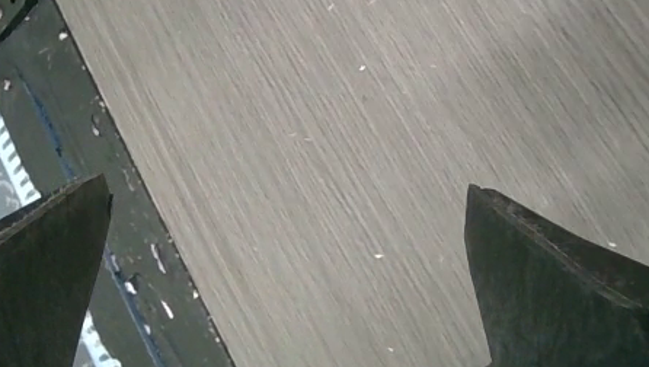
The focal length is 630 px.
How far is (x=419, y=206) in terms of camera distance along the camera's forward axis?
0.309 metres

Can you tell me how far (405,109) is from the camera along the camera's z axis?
302mm

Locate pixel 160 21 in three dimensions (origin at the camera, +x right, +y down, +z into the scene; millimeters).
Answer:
(-99, -98, 368)

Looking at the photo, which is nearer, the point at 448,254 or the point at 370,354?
the point at 448,254

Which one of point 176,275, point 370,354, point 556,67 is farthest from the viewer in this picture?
point 176,275

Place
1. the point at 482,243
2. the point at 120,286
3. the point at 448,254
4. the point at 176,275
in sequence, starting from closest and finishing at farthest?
the point at 482,243 < the point at 448,254 < the point at 176,275 < the point at 120,286

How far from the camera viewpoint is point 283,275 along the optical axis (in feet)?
1.184

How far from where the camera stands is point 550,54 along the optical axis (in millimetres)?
263

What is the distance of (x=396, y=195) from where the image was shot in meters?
0.315

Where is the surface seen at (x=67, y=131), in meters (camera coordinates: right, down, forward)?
(-0.180, -0.036, 0.431)

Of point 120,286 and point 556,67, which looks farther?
point 120,286

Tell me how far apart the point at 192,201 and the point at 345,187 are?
109mm

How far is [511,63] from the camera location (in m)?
0.272

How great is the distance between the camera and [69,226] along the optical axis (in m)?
0.127

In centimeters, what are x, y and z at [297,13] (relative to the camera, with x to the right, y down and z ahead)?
(-1.4, -8.8, 32.0)

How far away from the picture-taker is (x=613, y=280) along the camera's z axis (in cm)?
9.2

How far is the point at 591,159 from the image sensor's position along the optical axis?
0.265 metres

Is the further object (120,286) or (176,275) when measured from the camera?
(120,286)

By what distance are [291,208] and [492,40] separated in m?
0.140

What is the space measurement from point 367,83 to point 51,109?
0.818 feet

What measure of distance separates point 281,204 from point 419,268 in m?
0.084

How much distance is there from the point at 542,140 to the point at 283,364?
7.80 inches

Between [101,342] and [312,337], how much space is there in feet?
0.598
